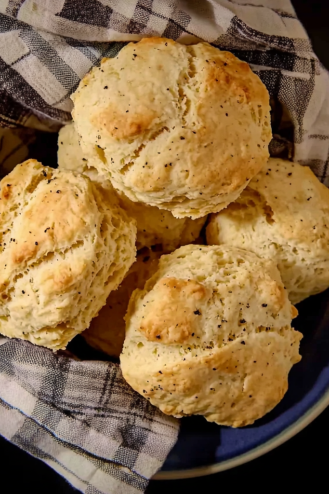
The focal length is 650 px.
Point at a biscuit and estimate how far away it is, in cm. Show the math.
Position in the image: (175, 125)
Edge pixels: (73, 95), (267, 151)
Span in the image = √((267 − 73)² + (151 − 95)²) = 202 px
True span ≈ 7.3 cm
Distance from the camera = focal length × true span / span in the image = 650 × 7.3 / 202 = 23.5 cm
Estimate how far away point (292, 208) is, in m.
0.265
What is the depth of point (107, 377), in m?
0.261
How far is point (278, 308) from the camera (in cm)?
25.0
